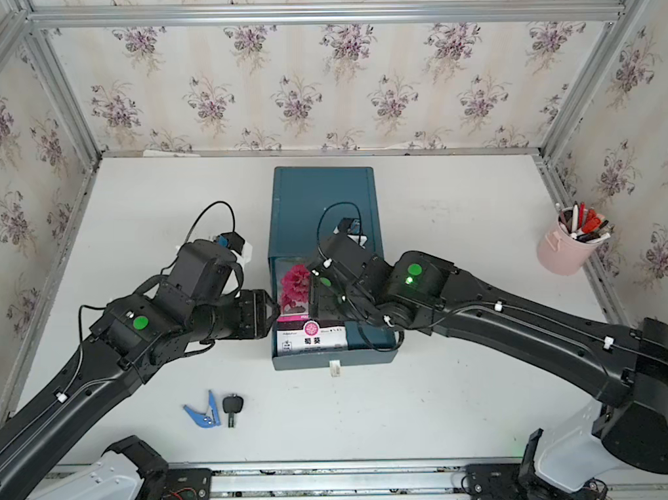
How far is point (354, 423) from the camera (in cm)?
81.8
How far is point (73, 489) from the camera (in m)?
0.547
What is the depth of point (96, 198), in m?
1.140
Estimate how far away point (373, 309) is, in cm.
53.6
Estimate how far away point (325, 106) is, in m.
1.163
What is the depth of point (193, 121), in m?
1.183
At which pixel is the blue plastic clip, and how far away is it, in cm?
(210, 419), 80.1 cm
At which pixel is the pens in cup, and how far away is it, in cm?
(583, 225), 96.5 cm
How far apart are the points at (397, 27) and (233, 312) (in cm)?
70.8
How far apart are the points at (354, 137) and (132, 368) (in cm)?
88.6
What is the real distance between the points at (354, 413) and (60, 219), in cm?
78.7
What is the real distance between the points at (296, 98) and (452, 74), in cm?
36.7
